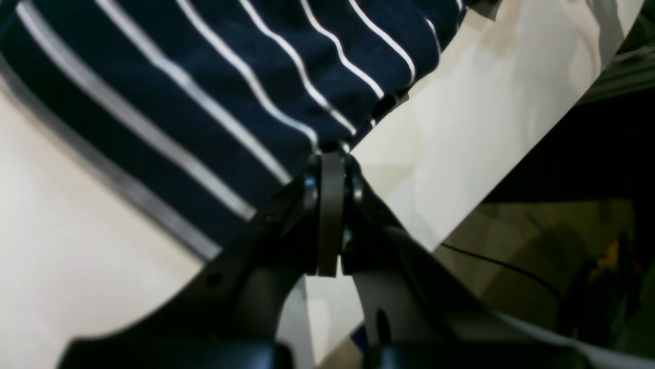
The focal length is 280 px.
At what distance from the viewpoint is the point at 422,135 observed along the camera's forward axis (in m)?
0.229

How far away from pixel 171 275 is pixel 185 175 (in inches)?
2.27

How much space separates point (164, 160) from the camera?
15.8cm

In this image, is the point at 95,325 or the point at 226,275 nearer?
the point at 226,275

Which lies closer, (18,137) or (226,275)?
(226,275)

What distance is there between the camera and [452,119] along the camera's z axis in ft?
0.789

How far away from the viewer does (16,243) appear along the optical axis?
0.438 feet

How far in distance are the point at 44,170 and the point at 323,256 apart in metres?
0.152

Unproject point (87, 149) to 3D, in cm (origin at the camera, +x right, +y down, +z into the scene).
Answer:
(-13.0, -2.0, 14.5)

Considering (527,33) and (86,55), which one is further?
(527,33)

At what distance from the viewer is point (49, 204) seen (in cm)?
13.9

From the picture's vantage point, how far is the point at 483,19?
0.256 metres

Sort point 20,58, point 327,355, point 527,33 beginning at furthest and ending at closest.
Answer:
point 527,33 > point 327,355 > point 20,58

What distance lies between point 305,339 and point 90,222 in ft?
0.465

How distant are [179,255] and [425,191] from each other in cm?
18.0

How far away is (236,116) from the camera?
0.563ft

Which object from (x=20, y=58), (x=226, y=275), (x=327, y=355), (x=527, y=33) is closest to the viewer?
(x=226, y=275)

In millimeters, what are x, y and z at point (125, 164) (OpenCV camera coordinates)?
(-114, -12, 151)

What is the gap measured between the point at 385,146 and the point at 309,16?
0.345 ft

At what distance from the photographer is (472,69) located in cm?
25.0

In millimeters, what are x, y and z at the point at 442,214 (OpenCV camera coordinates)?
(91, 23, 231)

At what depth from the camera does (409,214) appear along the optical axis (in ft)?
0.721

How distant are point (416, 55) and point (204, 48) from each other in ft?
0.484
